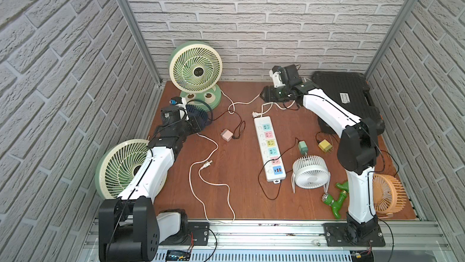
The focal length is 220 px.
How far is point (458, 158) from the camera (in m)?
0.70
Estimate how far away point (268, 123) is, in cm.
102.1
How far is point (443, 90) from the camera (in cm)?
74.9
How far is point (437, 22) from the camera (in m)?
0.78
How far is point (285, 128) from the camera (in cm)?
103.8
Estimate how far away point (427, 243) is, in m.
0.74
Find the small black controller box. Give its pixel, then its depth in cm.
(172, 254), 73.5 cm
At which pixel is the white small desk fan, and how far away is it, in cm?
(309, 172), 77.2 cm
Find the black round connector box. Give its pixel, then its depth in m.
(362, 261), 0.713 m
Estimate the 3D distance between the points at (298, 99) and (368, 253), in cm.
56.5
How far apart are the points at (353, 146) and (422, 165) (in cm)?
53.7
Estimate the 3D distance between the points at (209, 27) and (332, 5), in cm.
55.4
